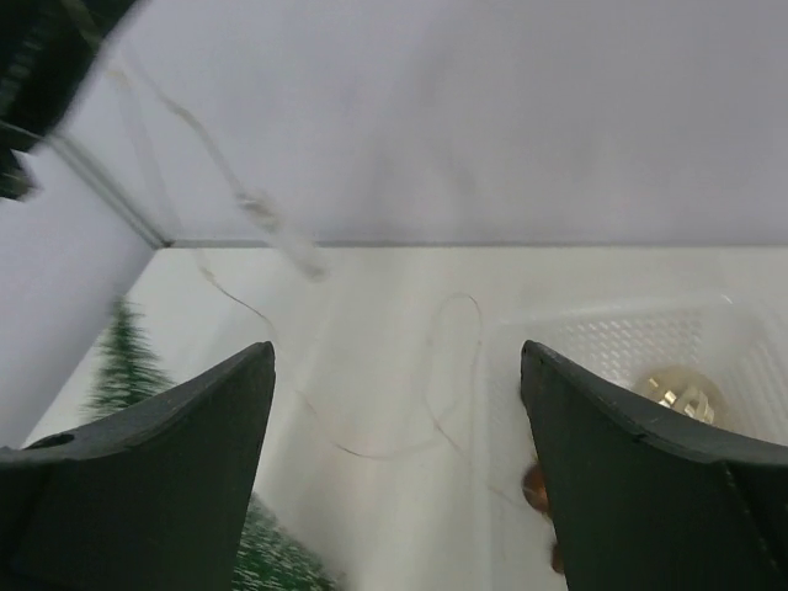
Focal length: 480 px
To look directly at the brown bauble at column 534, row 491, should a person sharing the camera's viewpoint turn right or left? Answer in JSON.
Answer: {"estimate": "right"}
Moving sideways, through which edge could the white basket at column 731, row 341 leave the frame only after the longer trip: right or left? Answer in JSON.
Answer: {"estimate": "left"}
